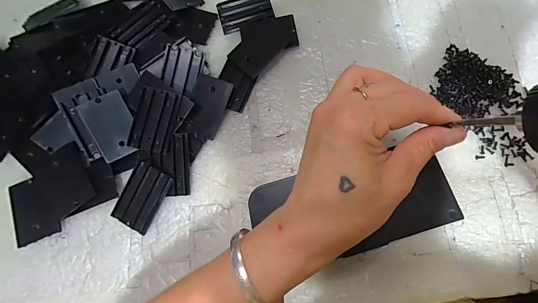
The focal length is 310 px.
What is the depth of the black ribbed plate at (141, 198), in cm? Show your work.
Edge pixels: (157, 169), (126, 225)
Physical span ≈ 5.5 cm
Apparent span = √((157 − 126)² + (225 − 169)²) = 64 px
Distance = focal length × physical span / apparent span = 310 × 5.5 / 64 = 26.6 cm
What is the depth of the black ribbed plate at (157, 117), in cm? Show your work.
Edge pixels: (170, 91), (146, 155)
Physical span ≈ 6.0 cm
Apparent span = √((170 − 146)² + (155 − 91)²) = 68 px
Distance = focal length × physical span / apparent span = 310 × 6.0 / 68 = 27.4 cm
